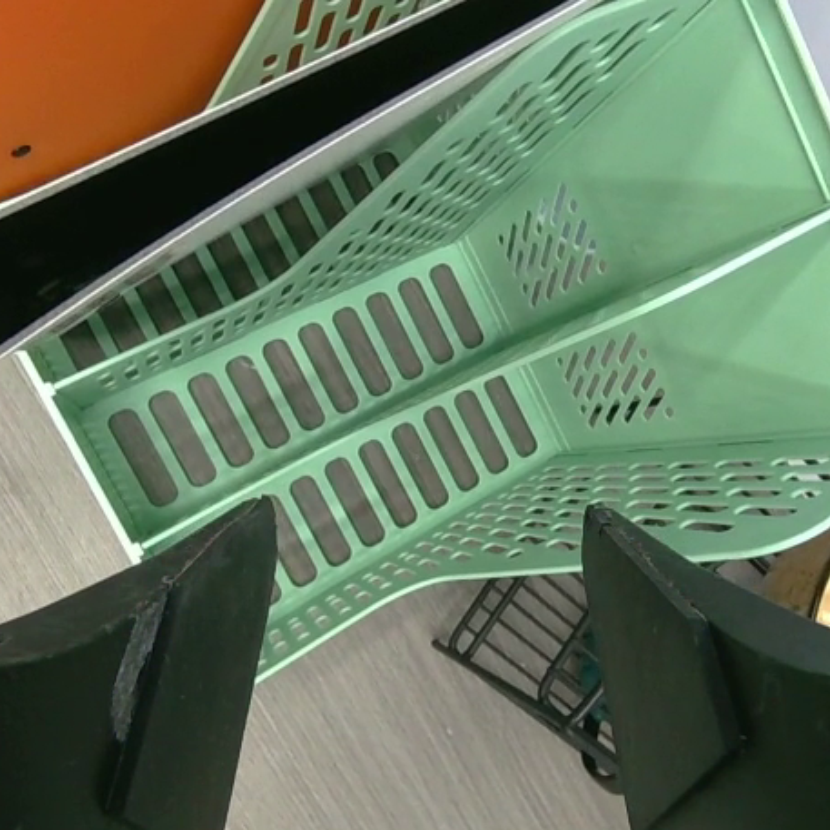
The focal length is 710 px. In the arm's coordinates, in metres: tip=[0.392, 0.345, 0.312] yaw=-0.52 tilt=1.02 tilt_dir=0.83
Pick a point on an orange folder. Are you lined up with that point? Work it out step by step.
Orange folder: at (24, 89)
Where the gripper would land if lowered straight down: (268, 515)
Error right in the picture ≈ -0.106 m
Error up in the picture ≈ 0.145 m
Picture right, in the arm's axes = (cos(yaw), sin(yaw)) = (cos(-0.52), sin(-0.52)) = (0.868, -0.497)
Picture up, in the arm's axes = (-sin(yaw), cos(yaw)) = (0.497, 0.868)
Move = error right × picture right + error up × picture up = -0.106 × (0.868, -0.497) + 0.145 × (0.497, 0.868) = (-0.020, 0.179) m
Target = tip + move = (0.392, 0.345) + (-0.020, 0.179) = (0.372, 0.524) m
Distance to move = √((-0.020)² + 0.179²) = 0.180 m
Lined up (within 0.02 m)? 0.180 ≥ 0.02, so no
